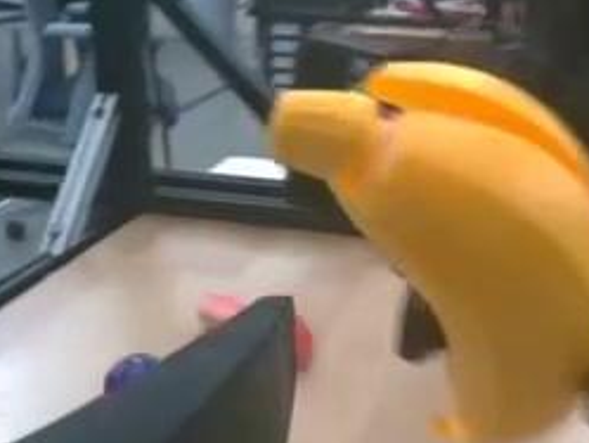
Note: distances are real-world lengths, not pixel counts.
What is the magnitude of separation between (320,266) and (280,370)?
53.5 cm

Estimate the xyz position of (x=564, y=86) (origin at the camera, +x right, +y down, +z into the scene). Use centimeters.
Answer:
(7.6, -3.8, 20.7)

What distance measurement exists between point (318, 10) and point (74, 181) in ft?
5.34

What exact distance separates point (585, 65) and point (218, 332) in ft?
0.50

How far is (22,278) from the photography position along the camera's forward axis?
618 millimetres

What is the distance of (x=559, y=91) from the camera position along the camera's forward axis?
208 mm

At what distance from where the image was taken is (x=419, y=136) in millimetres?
119

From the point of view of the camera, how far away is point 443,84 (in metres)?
0.12

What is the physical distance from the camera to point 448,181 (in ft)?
0.39

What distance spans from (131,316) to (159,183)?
0.752 feet

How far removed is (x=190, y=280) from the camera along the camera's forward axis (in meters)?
0.61

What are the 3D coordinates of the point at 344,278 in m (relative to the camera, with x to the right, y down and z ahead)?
(0.041, 0.045, 0.610)

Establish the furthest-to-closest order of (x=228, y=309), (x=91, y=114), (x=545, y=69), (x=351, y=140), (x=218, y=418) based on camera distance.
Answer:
(x=91, y=114) > (x=228, y=309) > (x=545, y=69) > (x=351, y=140) > (x=218, y=418)

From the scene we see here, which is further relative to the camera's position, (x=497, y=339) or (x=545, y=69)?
(x=545, y=69)

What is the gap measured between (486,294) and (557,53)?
0.368ft

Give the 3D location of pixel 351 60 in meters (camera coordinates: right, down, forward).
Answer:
(0.017, -0.046, 0.219)

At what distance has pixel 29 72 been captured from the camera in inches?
100.85

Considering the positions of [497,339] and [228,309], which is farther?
[228,309]

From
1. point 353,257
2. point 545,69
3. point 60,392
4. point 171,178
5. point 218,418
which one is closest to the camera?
point 218,418

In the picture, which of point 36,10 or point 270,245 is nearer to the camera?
point 270,245

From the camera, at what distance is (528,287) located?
0.12 metres

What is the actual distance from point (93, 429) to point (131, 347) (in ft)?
1.53

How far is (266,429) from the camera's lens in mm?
96
